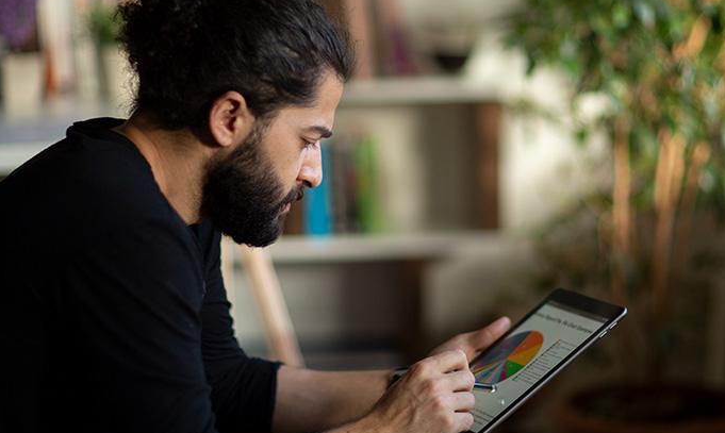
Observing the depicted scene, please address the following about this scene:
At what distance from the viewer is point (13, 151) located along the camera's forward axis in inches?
80.4

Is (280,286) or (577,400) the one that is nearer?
(577,400)

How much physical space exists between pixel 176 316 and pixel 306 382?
434 mm

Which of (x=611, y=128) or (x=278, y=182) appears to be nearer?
(x=278, y=182)

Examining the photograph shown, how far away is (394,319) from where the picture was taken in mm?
3189

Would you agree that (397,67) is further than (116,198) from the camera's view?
Yes

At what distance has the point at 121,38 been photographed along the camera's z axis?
141cm

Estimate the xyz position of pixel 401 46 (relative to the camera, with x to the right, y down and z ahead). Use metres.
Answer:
(0.09, -0.39, 2.92)

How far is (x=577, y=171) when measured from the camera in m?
3.02

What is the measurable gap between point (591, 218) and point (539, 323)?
58.8 inches

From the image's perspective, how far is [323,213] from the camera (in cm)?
294

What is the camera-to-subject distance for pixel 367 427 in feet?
4.50

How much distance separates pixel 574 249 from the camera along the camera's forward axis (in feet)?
9.36

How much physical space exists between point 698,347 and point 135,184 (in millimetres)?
2068

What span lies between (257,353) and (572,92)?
0.98 m

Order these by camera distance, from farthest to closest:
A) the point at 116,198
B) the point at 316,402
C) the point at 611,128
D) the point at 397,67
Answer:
the point at 397,67, the point at 611,128, the point at 316,402, the point at 116,198

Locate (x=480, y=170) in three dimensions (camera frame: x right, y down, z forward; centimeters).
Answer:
(27, -11, 296)

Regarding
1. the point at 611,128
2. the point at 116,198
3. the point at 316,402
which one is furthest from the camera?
the point at 611,128

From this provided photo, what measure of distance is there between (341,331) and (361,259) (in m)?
0.19

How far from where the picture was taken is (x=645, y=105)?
2.42m

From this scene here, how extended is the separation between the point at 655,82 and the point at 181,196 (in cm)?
123

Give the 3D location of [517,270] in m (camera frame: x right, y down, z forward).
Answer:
(0.37, 0.13, 3.07)

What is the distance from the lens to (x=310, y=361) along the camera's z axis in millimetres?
3069
